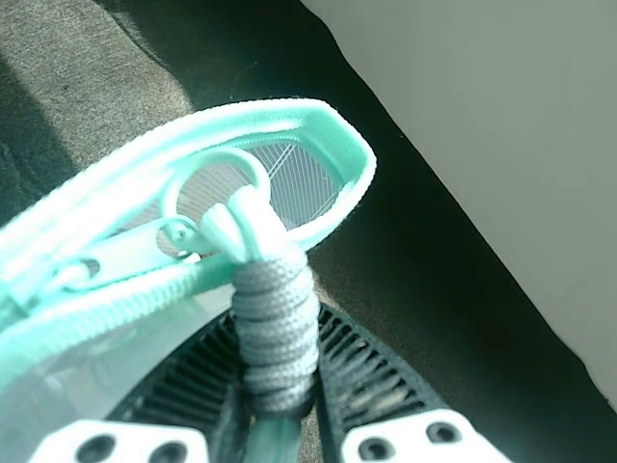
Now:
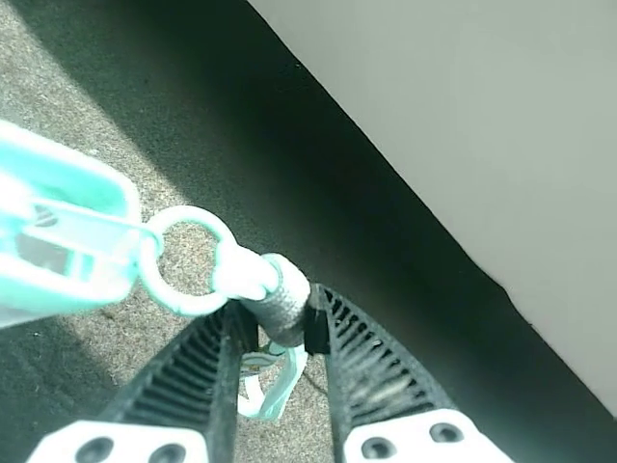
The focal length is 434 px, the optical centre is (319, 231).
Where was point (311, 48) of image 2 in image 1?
[453, 170]
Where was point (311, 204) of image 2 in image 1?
[436, 307]
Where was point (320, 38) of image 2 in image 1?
[464, 164]
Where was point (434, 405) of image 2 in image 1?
on the gripper
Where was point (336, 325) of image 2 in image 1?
on the gripper
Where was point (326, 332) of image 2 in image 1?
on the gripper
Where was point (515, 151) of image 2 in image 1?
out of view
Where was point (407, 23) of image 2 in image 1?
[550, 170]
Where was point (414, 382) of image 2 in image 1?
on the gripper
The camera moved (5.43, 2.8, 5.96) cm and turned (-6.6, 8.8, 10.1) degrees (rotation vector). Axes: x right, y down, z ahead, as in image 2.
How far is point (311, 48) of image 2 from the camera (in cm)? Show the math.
Same point in image 1: (453, 170)
Lens distortion: small
Corrected for the turn = (453, 170) rotated by (6.6, -8.8, -10.1) degrees = (369, 104)
Shift in x = 369 - 311 = 58 px
Pixels from centre = 369 - 319 = 50 px
Depth = (focal length * move right - pixels from centre * move ahead) / shift = (434 * 5.43 - 50 * 5.96) / 58 = (2356.62 - 298) / 58 = 2058.62 / 58 = 35.5 cm
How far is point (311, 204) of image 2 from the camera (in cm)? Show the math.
Same point in image 1: (436, 307)
Lens distortion: small
Corrected for the turn = (436, 307) rotated by (6.6, -8.8, -10.1) degrees = (373, 240)
Shift in x = 373 - 311 = 62 px
Pixels from centre = 373 - 319 = 54 px
Depth = (focal length * move right - pixels from centre * move ahead) / shift = (434 * 5.43 - 54 * 5.96) / 62 = (2356.62 - 321.84) / 62 = 2034.78 / 62 = 32.8 cm
